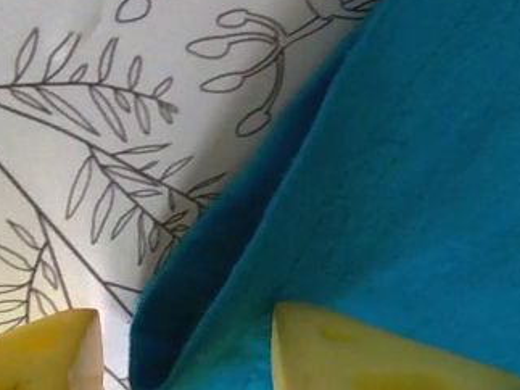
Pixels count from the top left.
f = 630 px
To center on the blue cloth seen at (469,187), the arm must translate right.
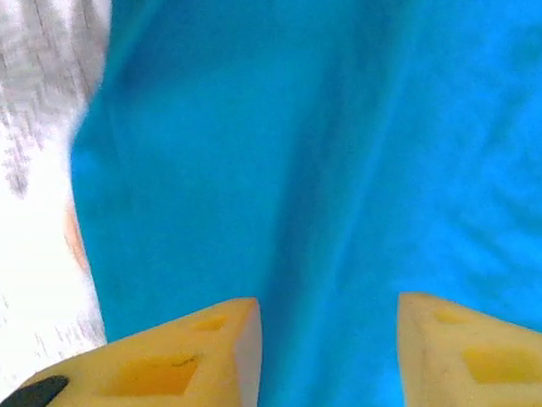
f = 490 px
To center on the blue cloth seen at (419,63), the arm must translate right.
